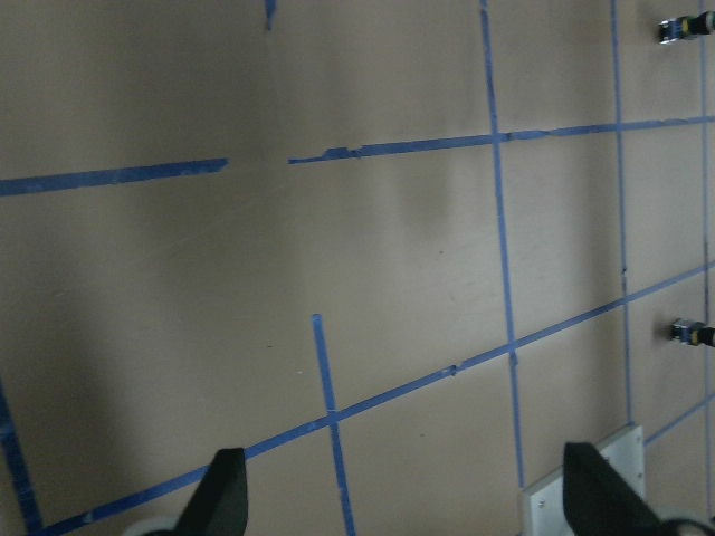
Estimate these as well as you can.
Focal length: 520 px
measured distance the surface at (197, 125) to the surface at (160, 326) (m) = 0.155
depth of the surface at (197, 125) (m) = 0.392
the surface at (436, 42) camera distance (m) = 0.508
